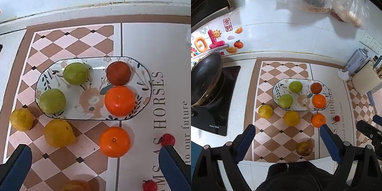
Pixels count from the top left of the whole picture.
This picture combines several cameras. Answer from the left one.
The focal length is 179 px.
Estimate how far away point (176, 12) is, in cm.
47.1
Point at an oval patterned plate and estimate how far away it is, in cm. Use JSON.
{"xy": [141, 77], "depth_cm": 40.6}
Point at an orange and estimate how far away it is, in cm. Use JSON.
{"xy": [119, 100], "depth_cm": 35.3}
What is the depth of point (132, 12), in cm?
49.8
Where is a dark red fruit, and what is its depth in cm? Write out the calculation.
Pixel: (119, 73)
Opposite edges: (106, 74), (131, 72)
Apparent size = √((131 - 106)² + (74 - 72)²) = 25 px
Physical size ≈ 5.6 cm
Depth = focal length × physical size / apparent size = 179 × 5.6 / 25 = 40.1 cm
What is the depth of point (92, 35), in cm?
50.7
